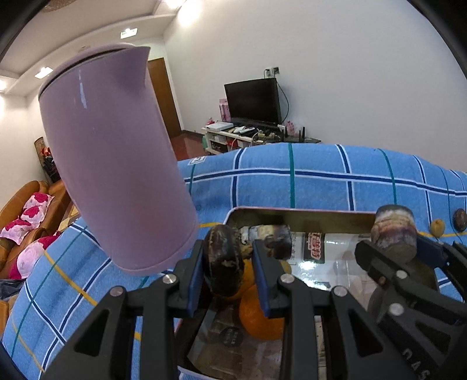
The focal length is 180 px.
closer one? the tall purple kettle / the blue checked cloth The tall purple kettle
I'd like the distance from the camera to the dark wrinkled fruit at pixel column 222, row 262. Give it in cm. 9.3 cm
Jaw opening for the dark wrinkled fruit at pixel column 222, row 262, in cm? 2.3 cm
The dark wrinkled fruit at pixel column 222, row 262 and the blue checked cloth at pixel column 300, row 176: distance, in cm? 16.6 cm
